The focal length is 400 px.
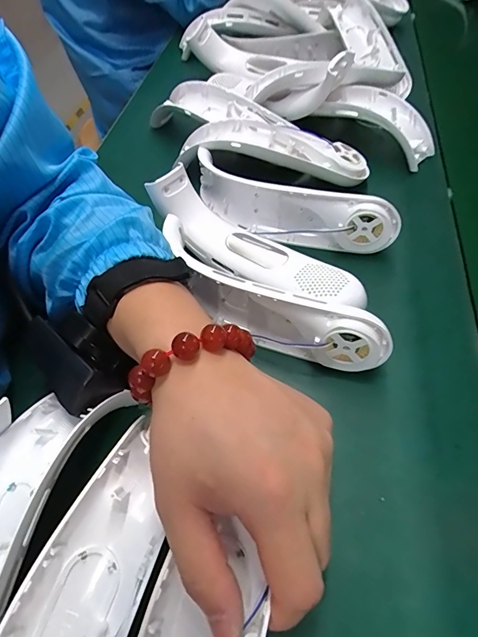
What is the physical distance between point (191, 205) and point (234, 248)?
5.9 centimetres

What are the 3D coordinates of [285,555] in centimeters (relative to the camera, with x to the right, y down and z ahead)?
(1.8, 9.4, 16.1)

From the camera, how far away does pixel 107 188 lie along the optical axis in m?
0.287

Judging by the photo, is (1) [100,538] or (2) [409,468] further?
(2) [409,468]

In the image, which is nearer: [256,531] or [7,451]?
[256,531]

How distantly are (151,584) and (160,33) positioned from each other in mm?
912

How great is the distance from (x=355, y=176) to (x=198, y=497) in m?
0.334

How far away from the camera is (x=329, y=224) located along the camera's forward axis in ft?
1.121

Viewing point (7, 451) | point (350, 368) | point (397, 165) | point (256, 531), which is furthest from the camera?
point (397, 165)

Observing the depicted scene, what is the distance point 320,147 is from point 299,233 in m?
0.106

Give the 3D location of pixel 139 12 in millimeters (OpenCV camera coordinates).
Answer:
(-189, -582, 746)

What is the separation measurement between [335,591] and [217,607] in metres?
0.083

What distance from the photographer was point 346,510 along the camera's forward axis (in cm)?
23.7

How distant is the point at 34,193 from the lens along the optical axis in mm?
263

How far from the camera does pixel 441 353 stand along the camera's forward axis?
29.5 centimetres

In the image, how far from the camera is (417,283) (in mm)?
339

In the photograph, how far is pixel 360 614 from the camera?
0.211m

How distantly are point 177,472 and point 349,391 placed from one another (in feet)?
0.505

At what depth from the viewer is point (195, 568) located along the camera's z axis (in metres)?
0.169

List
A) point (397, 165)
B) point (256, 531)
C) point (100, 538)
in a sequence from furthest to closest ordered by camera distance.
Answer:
point (397, 165) → point (100, 538) → point (256, 531)

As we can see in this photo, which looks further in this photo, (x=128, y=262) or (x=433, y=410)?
(x=433, y=410)

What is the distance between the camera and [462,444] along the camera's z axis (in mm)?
256

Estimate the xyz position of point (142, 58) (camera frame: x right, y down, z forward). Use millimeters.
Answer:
(-199, -535, 809)
